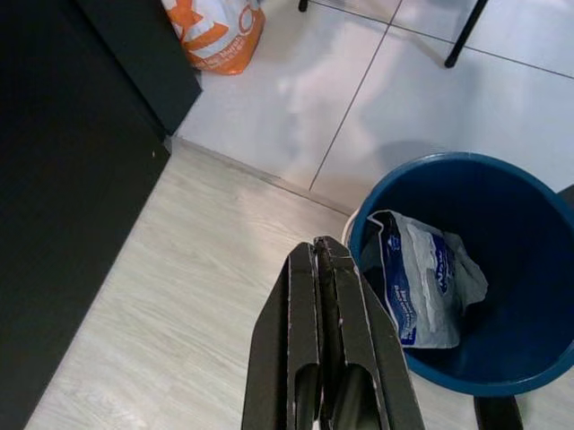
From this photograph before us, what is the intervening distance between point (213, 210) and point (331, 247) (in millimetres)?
735

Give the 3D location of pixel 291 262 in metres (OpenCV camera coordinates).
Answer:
(0.000, 0.012, 0.093)

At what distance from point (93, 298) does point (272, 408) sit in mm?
828

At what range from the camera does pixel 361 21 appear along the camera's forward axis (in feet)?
3.082

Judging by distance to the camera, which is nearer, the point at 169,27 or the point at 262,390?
the point at 262,390

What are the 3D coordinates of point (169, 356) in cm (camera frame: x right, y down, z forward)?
(-24.2, 28.0, 72.2)

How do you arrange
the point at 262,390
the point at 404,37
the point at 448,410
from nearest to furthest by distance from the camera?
the point at 262,390 < the point at 448,410 < the point at 404,37

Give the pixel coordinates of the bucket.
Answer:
[510,224]

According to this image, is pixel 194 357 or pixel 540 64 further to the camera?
pixel 540 64

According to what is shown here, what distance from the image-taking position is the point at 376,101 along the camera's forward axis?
866 mm

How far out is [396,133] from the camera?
0.838 meters

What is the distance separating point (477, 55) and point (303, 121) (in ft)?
1.485

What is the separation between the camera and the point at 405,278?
47.9cm

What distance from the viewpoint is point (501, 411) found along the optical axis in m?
0.633

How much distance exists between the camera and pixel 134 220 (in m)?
0.808

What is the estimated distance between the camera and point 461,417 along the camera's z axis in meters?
0.657

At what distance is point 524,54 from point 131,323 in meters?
1.077

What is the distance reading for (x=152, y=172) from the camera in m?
0.810
